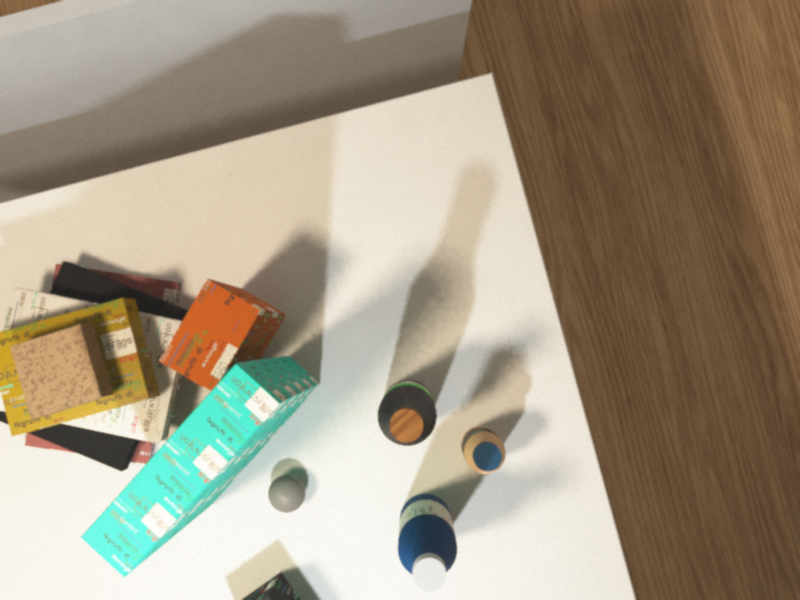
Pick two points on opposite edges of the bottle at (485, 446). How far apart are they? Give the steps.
Real size ≈ 4.3 cm
Edge pixels: (468, 464), (496, 436)
Size in pixels = sqrt((496 - 468)^2 + (464 - 436)^2) = 40 px
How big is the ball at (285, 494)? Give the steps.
Real size ≈ 4.2 cm
Edge pixels: (273, 507), (300, 480)
Size in pixels = sqrt((300 - 273)^2 + (507 - 480)^2) = 38 px
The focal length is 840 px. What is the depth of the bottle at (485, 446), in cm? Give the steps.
Distance = focal length * real size / size in pixels = 840 * 4.3 / 40 = 90.3 cm
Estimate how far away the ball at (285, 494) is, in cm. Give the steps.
Distance = focal length * real size / size in pixels = 840 * 4.2 / 38 = 92.8 cm
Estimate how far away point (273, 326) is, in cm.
95.1
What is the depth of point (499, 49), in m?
1.859
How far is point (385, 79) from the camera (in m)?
1.298
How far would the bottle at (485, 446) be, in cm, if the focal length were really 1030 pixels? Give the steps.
Distance = focal length * real size / size in pixels = 1030 * 4.3 / 40 = 110.7 cm
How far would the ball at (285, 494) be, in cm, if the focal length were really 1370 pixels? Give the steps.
Distance = focal length * real size / size in pixels = 1370 * 4.2 / 38 = 151.4 cm
